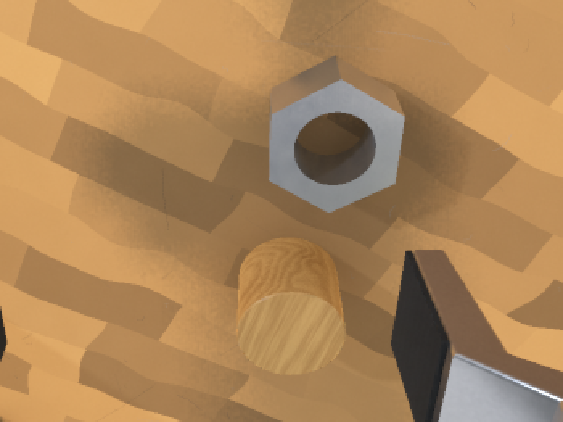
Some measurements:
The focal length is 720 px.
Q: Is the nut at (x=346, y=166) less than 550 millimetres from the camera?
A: Yes.
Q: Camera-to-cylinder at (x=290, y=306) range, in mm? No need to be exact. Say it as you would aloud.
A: Two hundred thirty-three millimetres.
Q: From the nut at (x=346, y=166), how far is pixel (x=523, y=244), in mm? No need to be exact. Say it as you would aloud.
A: Seventy-five millimetres.
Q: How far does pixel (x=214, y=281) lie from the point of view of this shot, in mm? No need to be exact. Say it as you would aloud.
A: Two hundred sixty-seven millimetres.
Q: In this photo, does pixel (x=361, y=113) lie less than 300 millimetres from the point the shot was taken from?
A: Yes.
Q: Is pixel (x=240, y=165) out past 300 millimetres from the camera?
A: No.
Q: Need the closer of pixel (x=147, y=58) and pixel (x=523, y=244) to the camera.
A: Pixel (x=147, y=58).
